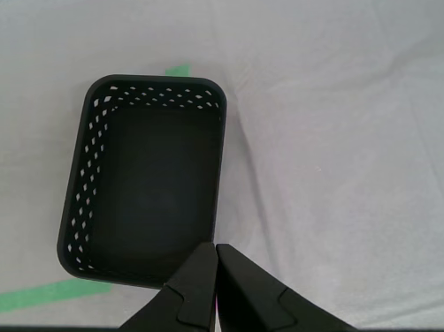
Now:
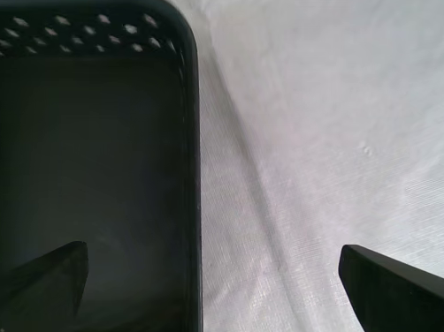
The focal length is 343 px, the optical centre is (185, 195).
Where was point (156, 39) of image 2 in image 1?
[209, 102]
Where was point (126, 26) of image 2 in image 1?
[197, 96]
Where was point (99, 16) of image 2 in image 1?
[186, 89]
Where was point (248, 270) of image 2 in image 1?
[246, 231]
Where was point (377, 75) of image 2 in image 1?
[326, 132]
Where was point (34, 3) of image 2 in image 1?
[160, 81]
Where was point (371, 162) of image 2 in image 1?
[321, 177]
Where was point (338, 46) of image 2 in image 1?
[305, 116]
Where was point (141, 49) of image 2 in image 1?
[201, 107]
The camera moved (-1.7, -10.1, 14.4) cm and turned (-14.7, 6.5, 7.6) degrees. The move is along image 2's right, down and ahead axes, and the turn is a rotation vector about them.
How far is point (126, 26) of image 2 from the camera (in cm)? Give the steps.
Same point in image 1: (197, 96)
Lens distortion: small
With the camera's turn undone = (197, 96) rotated by (14.7, -6.5, -7.6) degrees = (136, -8)
Parallax in y = -8 - 26 = -34 px
Pixels from centre = -8 - 195 = -203 px
Depth = (focal length · move down - pixels from centre · move ahead) / parallax = (343 · (-10.1) - (-203) · 14.4) / (-34) = (-3464.3 - (-2923.2)) / (-34) = -541.1 / (-34) = 15.9 cm
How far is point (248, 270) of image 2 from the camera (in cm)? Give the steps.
Same point in image 1: (246, 231)
Lens distortion: small
With the camera's turn undone = (246, 231) rotated by (14.7, -6.5, -7.6) degrees = (205, 137)
Parallax in y = 137 - 270 = -133 px
Pixels from centre = 137 - 195 = -58 px
Depth = (focal length · move down - pixels from centre · move ahead) / parallax = (343 · (-10.1) - (-58) · 14.4) / (-133) = (-3464.3 - (-835.2)) / (-133) = -2629.1 / (-133) = 19.8 cm
